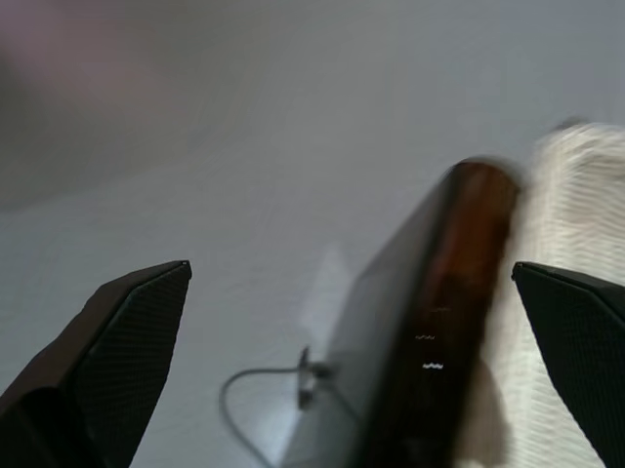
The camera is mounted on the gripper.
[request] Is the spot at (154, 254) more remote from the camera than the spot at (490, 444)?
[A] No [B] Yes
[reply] [B] Yes
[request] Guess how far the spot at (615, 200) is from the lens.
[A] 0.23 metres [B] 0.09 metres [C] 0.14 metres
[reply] [A] 0.23 metres
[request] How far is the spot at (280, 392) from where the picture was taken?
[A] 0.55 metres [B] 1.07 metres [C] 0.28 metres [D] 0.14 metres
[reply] [A] 0.55 metres
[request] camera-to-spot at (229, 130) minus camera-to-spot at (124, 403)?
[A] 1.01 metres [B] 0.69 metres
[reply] [B] 0.69 metres
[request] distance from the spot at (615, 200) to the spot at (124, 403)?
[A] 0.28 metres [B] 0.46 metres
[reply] [A] 0.28 metres
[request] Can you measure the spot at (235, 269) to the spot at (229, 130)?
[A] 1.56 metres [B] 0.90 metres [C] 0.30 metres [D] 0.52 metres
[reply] [C] 0.30 metres
